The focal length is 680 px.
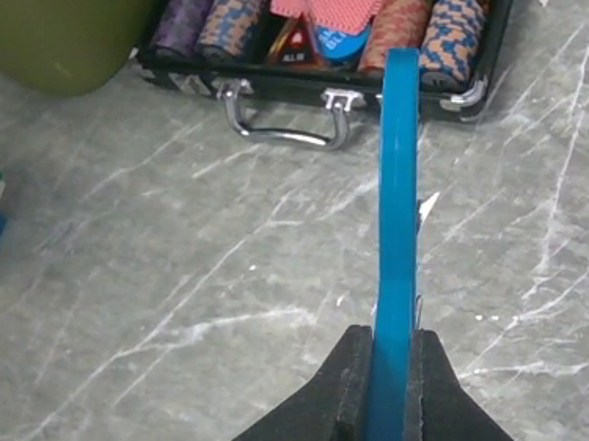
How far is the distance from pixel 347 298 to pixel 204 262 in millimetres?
121

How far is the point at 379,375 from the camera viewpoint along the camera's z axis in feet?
0.365

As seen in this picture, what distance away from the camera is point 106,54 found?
0.635 metres

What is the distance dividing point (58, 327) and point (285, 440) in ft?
1.691

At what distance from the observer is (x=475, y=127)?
49.2cm

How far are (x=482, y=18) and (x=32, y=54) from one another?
363mm

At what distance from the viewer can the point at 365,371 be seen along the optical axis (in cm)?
11.1

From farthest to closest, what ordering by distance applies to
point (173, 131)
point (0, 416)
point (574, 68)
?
point (173, 131) → point (0, 416) → point (574, 68)

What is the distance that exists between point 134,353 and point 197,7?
28.3cm

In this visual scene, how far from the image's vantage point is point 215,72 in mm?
555

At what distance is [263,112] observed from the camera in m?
0.573

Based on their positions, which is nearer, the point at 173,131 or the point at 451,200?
the point at 451,200

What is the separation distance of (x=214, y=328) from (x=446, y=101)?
0.766ft

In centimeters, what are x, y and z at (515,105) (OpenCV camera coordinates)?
(16.3, -8.5, 48.7)

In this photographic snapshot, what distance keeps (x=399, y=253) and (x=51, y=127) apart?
0.564 metres

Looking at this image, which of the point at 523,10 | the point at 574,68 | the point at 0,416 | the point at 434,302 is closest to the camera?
the point at 434,302

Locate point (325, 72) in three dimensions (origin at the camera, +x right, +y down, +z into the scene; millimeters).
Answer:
(25, -108, 512)

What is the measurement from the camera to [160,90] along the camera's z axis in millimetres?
627

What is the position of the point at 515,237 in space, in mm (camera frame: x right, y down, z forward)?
(150, 11, 447)

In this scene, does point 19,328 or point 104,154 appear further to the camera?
point 104,154

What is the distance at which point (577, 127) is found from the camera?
46.0cm

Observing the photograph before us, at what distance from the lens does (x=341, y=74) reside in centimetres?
50.6
